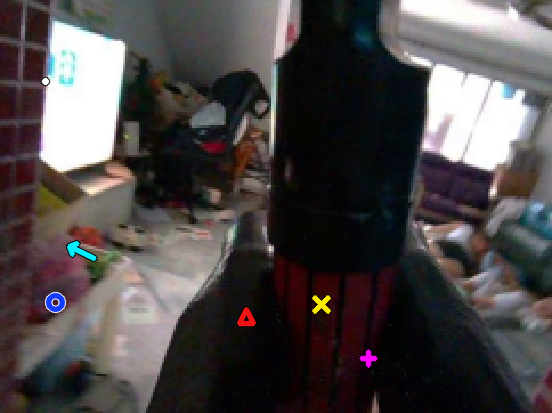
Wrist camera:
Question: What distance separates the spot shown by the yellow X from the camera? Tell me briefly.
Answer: Estimated at 6.1 cm.

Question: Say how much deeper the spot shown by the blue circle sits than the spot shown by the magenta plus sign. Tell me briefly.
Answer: by 83.7 cm

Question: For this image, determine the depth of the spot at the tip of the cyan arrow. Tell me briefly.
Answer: Close to 94.3 cm.

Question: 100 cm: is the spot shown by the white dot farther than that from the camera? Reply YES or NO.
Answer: NO.

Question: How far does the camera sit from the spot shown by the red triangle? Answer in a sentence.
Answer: It's 6.0 cm away.

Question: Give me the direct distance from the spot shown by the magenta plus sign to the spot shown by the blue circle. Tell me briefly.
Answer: roughly 99.6 cm

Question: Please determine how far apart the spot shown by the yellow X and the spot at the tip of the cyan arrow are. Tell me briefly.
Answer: About 101.0 cm.

